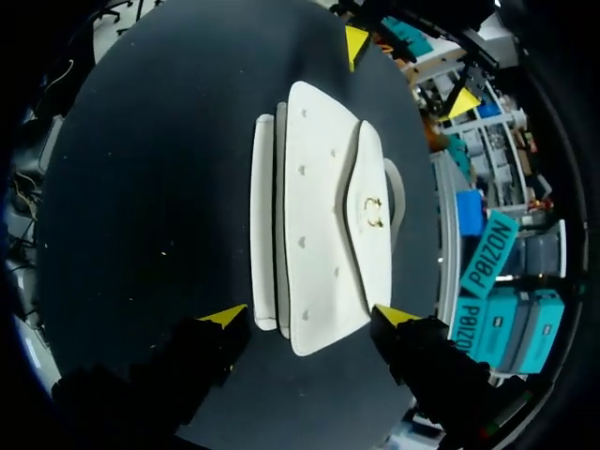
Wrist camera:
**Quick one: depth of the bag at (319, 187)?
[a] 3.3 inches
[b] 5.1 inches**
b

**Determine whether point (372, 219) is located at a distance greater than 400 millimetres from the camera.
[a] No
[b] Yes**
a

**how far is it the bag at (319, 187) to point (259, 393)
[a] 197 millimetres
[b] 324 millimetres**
a

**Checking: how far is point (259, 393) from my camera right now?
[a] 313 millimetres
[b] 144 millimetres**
b

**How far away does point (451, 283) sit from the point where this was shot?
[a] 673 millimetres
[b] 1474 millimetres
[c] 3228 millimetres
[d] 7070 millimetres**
a

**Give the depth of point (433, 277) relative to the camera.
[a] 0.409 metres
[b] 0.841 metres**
a

